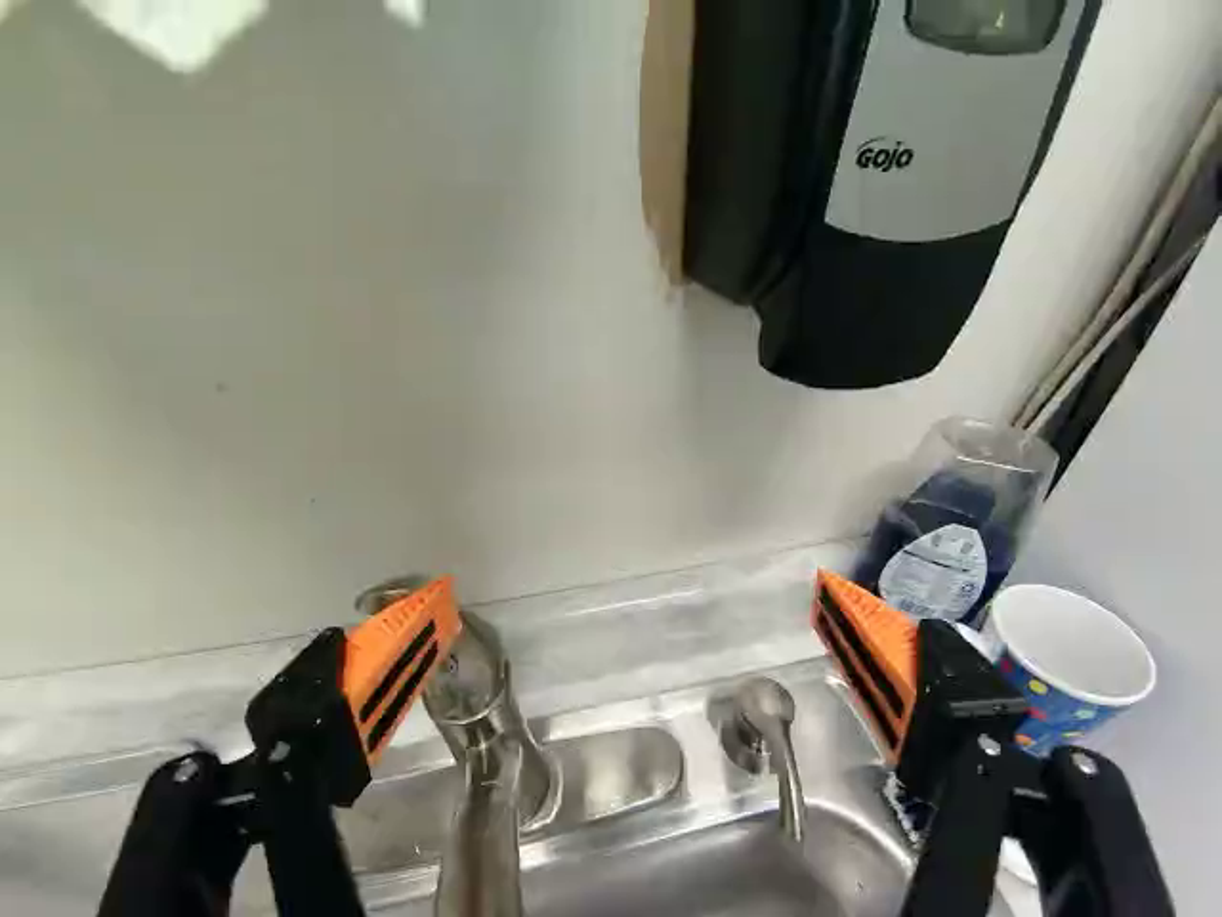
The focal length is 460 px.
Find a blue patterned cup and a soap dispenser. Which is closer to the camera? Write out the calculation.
Blue patterned cup: pixel (1079, 660), depth ≈ 27.6 cm
Soap dispenser: pixel (917, 211), depth ≈ 15.5 cm
Comparison: 15.5 < 27.6
Closer to the camera: soap dispenser
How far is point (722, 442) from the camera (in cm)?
32.3
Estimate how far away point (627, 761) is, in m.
0.357
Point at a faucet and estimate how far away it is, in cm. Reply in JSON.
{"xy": [487, 767], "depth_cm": 23.4}
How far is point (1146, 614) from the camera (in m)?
0.278
